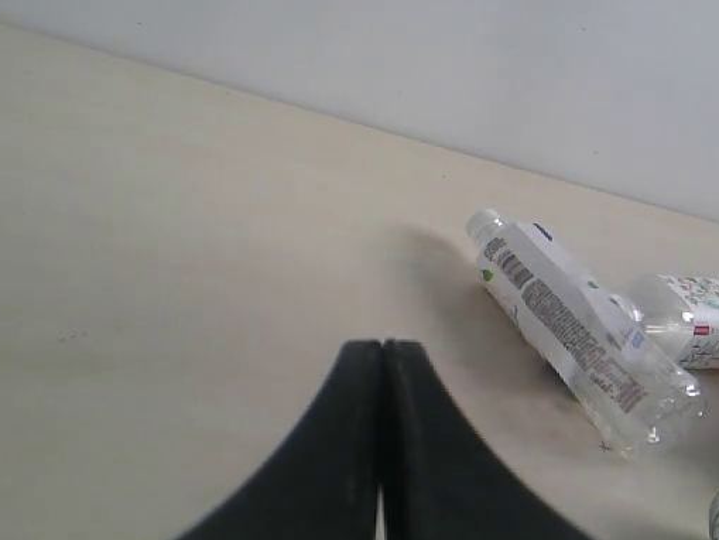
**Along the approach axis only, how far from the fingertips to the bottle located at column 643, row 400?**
Approx. 0.240m.

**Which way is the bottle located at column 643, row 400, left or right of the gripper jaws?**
Right for the bottle located at column 643, row 400.

